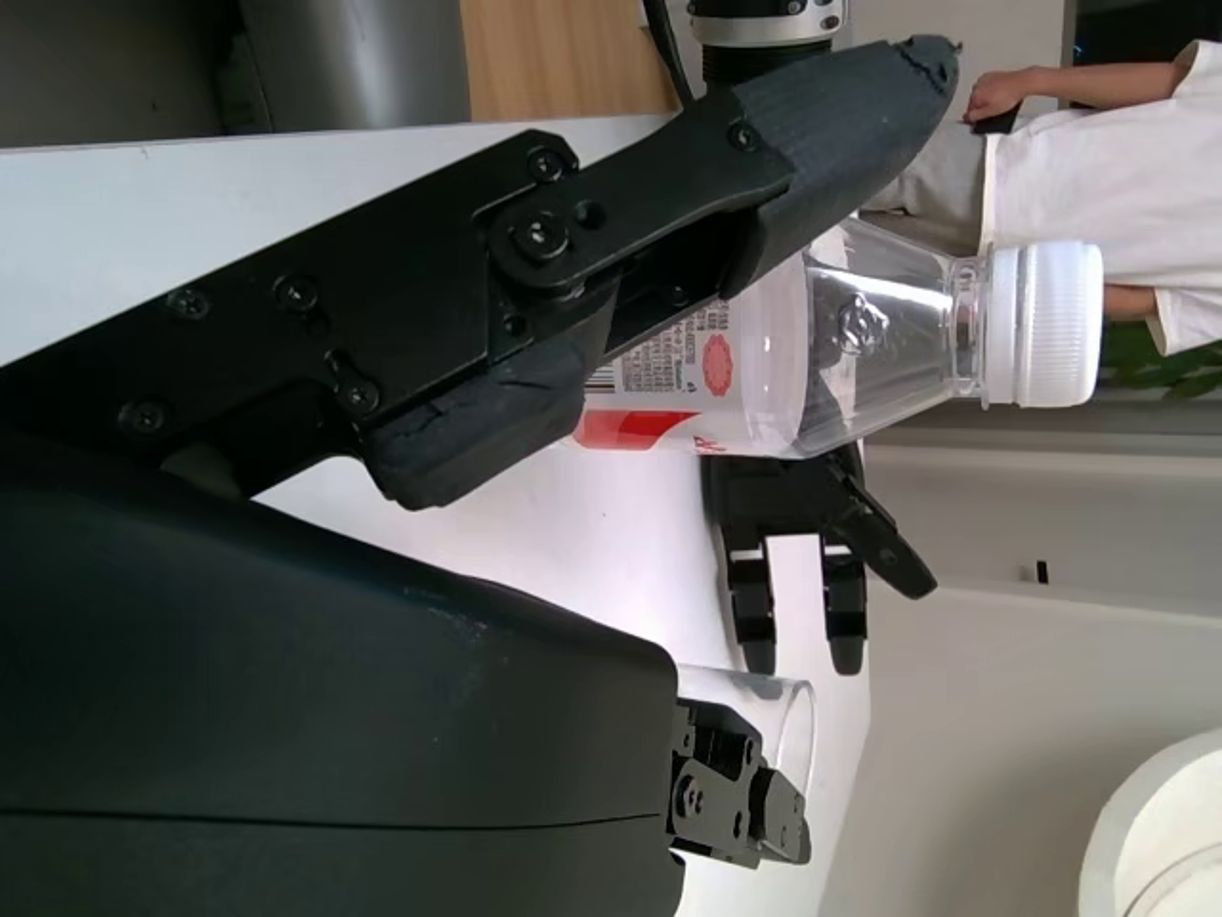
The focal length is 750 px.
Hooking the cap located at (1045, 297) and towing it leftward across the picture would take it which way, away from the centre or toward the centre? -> toward the centre
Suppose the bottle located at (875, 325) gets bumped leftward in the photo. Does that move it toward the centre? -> yes
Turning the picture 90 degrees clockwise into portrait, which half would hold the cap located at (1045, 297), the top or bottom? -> bottom
